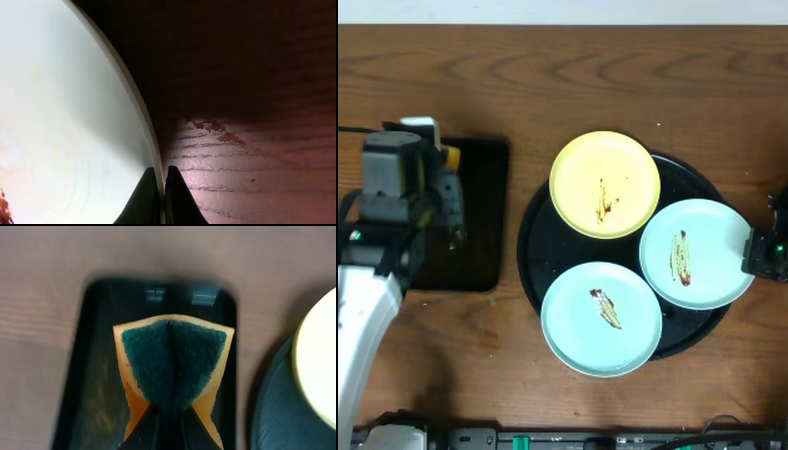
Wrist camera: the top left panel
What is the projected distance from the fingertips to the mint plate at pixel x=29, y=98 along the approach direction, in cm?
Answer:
2.8 centimeters
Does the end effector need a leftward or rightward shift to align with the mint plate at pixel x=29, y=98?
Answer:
left
